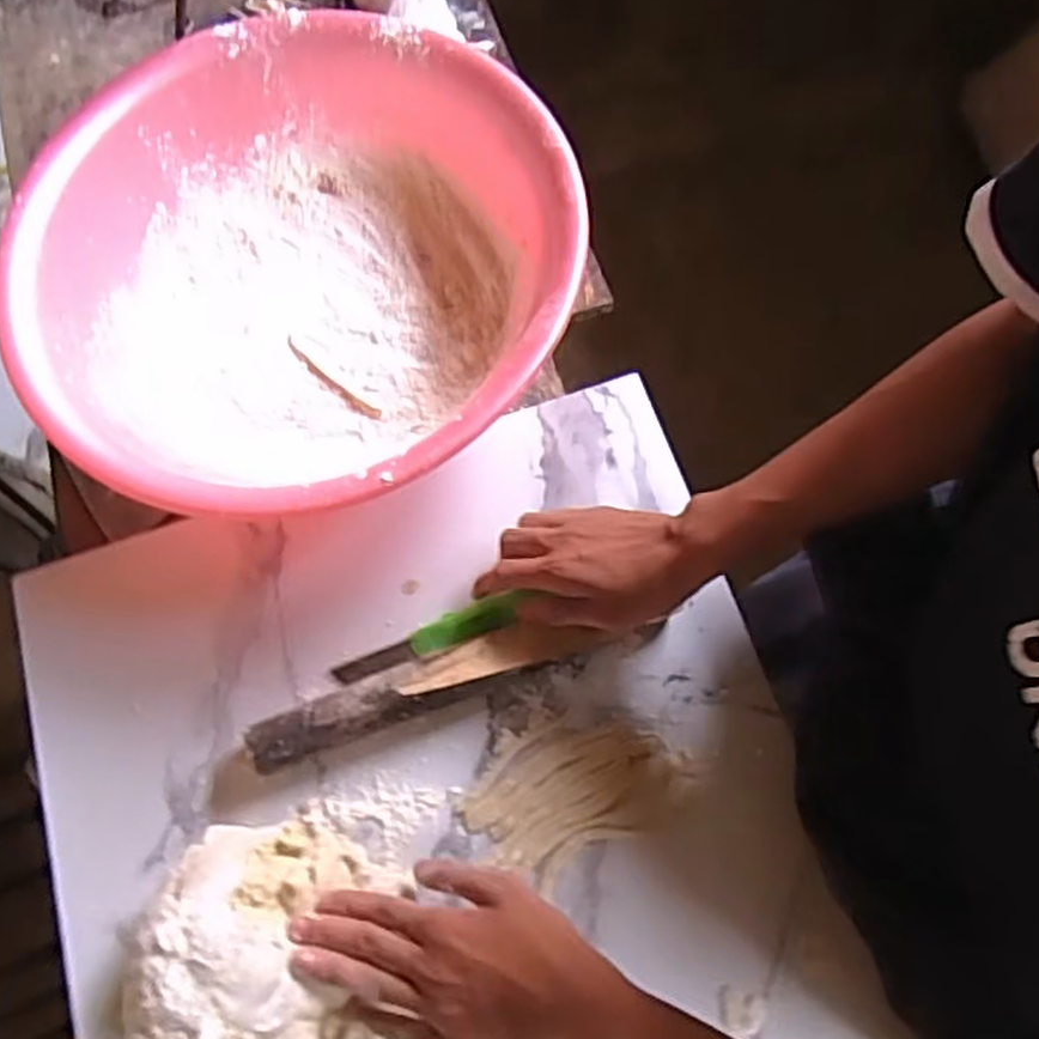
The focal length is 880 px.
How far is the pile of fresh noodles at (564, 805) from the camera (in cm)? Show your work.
Endpoints: (490, 854), (663, 744)
Physical span ≈ 13.7 cm
Apparent span = √((663 - 490)² + (854 - 744)²) = 205 px
Depth = focal length × physical span / apparent span = 880 × 13.7 / 205 = 58.8 cm
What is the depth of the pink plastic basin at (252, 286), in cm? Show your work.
Endpoints: (0, 264), (587, 264)
Physical span ≈ 45.8 cm
Apparent span = 587 - 0 = 587 px
Depth = focal length × physical span / apparent span = 880 × 45.8 / 587 = 68.7 cm
